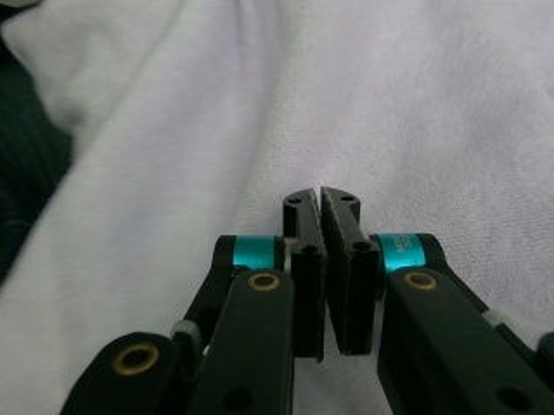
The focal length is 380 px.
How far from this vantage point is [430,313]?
0.062 m

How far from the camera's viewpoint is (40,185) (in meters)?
0.282

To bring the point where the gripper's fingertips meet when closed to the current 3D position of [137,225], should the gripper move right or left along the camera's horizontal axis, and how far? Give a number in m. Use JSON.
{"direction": "left", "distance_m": 0.063}

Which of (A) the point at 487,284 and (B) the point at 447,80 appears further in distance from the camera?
(B) the point at 447,80

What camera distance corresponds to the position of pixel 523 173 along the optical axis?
14.3cm

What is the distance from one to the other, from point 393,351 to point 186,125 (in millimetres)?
127

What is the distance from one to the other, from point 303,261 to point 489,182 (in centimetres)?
10.4

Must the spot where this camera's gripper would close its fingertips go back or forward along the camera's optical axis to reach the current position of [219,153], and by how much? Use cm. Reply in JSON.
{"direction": "forward", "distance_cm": 5.0}

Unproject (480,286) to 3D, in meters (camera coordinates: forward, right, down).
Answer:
(0.126, 0.069, 0.027)

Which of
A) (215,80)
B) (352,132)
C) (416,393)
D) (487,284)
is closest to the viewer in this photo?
(416,393)

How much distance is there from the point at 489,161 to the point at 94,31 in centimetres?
19.3

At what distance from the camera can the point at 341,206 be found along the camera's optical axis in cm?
9.7

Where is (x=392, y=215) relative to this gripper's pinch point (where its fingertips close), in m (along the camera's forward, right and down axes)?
(0.027, 0.033, -0.004)

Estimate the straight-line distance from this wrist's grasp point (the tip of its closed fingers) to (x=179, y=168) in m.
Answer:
0.070

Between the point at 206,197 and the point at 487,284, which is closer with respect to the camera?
the point at 487,284

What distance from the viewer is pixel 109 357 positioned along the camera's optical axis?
0.185 feet

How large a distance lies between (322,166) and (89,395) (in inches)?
4.30

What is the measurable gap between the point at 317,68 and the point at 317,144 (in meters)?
0.037

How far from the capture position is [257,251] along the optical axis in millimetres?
87

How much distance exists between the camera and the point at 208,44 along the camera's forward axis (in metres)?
0.173

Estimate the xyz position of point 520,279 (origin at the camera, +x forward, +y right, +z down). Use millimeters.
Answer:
(134, 87, 26)

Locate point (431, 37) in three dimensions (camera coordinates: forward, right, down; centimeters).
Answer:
(16.9, 7.0, -7.7)

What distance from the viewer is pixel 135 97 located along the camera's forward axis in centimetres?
16.1

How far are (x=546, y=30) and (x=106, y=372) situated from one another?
0.715 feet

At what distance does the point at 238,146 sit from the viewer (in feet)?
0.534

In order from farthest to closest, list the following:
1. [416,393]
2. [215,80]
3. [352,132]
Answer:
[215,80], [352,132], [416,393]

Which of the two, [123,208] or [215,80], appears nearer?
[123,208]
